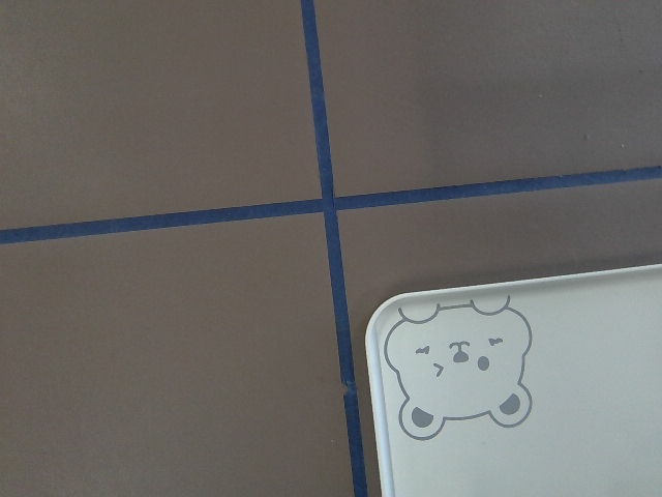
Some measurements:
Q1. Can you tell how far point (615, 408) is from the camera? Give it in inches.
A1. 14.5

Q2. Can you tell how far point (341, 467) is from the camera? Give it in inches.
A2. 13.9

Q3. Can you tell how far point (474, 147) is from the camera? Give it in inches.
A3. 14.5

